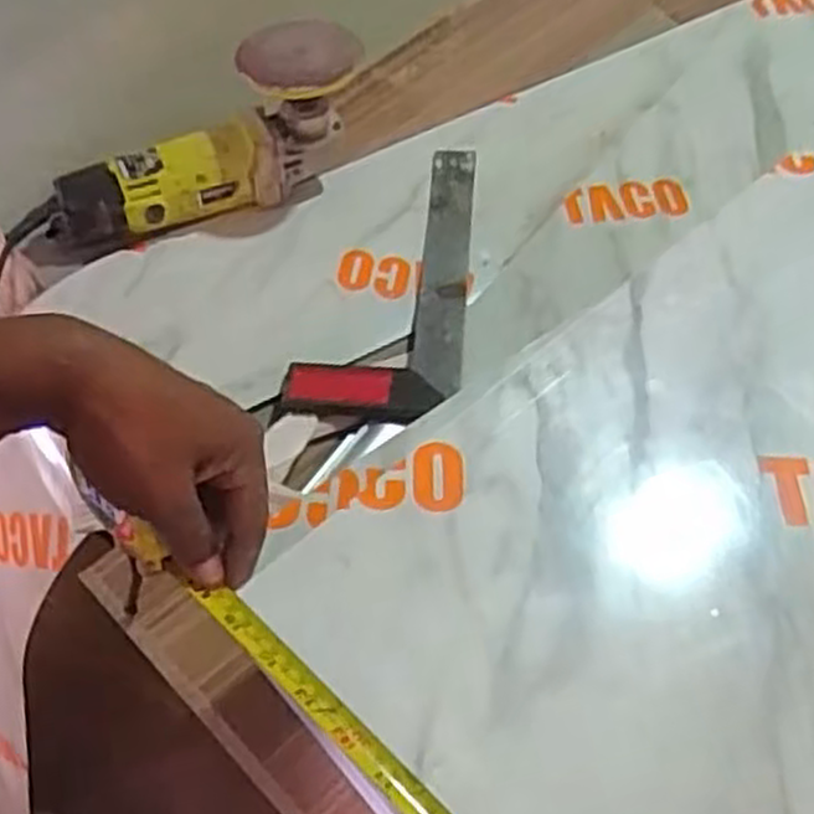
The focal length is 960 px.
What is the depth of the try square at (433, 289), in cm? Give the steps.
Edge pixels: (466, 150), (283, 415)
Physical span ≈ 25.4 cm
Span in pixels = √((466 - 283)² + (415 - 150)²) = 322 px
Depth = focal length · physical span / span in pixels = 960 · 25.4 / 322 = 75.7 cm
